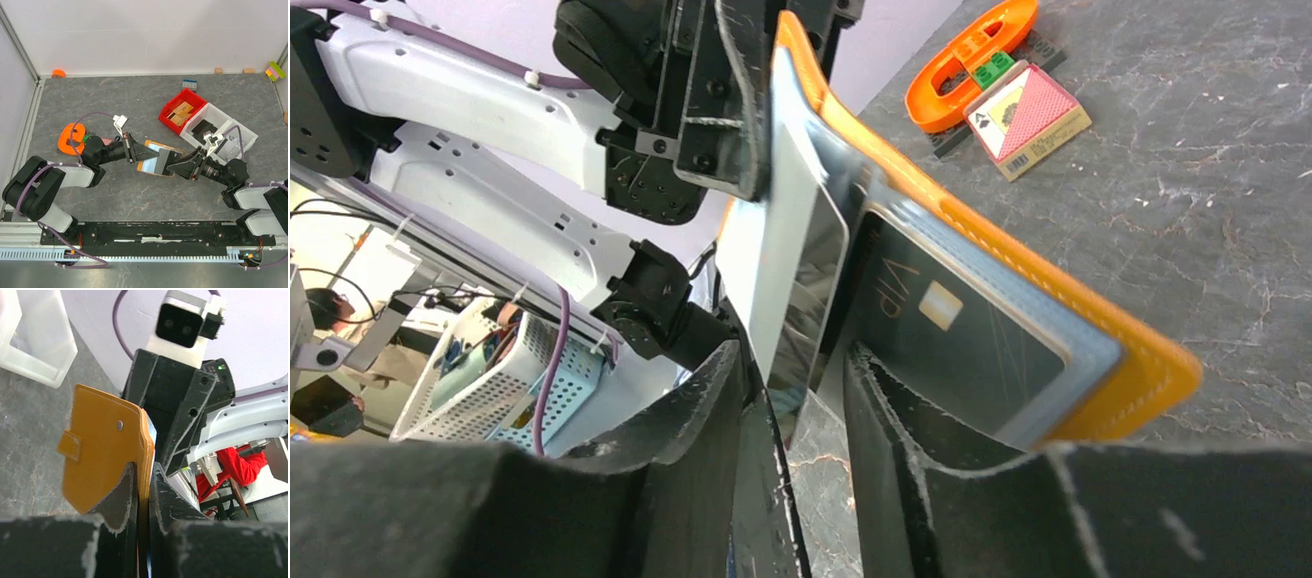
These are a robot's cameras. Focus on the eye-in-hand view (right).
Straight-line distance, gripper fingertips to the glossy grey card at [805, 278]? Answer: About 2.7 centimetres from the glossy grey card at [805, 278].
Should the end effector go left or right so it's aligned with the pinkish-red patterned flat pack at [1026, 115]? Answer: Right, judging by the image.
Is it a move to the right to line the TCP up with the dark grey card at [965, 348]? Yes or no? Answer: Yes
